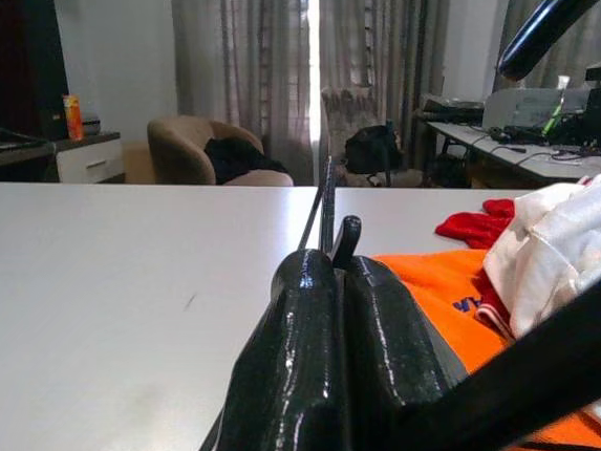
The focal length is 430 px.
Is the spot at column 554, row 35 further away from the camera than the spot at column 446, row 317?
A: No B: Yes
A: No
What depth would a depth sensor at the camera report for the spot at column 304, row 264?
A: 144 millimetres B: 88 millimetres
B: 88 millimetres
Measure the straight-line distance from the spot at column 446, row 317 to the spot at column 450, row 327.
11 millimetres.
